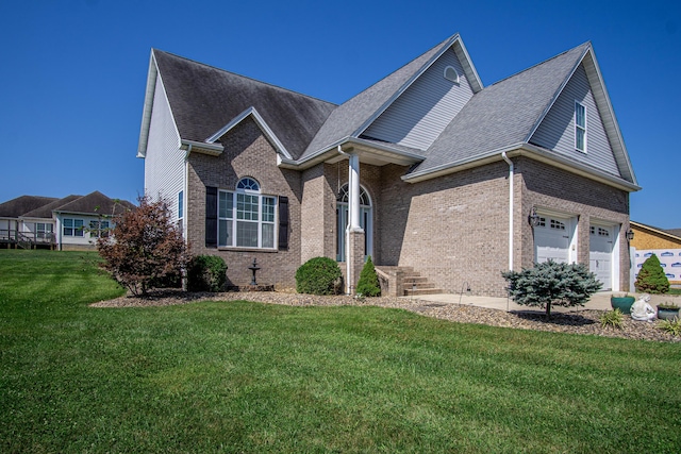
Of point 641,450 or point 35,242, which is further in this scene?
point 35,242

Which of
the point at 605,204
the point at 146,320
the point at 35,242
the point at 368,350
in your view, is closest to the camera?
the point at 368,350

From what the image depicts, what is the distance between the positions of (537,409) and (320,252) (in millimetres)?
10367

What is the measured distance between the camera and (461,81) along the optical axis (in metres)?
16.2

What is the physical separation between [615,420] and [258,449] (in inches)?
112

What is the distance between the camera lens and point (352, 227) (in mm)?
12445

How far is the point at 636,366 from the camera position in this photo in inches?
197

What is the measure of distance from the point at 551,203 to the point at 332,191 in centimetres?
664

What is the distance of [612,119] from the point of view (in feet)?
49.5

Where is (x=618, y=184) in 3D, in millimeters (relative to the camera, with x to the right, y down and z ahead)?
(9861, -1508, 14781)

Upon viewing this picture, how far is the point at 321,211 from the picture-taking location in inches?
536

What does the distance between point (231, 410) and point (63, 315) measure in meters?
6.09

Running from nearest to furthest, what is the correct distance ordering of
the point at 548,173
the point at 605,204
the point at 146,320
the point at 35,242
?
the point at 146,320 → the point at 548,173 → the point at 605,204 → the point at 35,242

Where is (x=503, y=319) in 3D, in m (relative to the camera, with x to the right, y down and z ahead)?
(3.16, 1.79, 8.06)

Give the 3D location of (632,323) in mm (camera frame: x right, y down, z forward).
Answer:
(5575, 1848, 7961)

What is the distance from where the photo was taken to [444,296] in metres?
12.1

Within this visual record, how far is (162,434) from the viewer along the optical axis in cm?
298

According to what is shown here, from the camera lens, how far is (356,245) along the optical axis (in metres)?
12.5

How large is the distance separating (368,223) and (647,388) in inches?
452

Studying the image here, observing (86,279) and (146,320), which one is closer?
(146,320)

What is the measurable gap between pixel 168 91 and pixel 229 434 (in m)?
13.7

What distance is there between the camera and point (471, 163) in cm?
1196
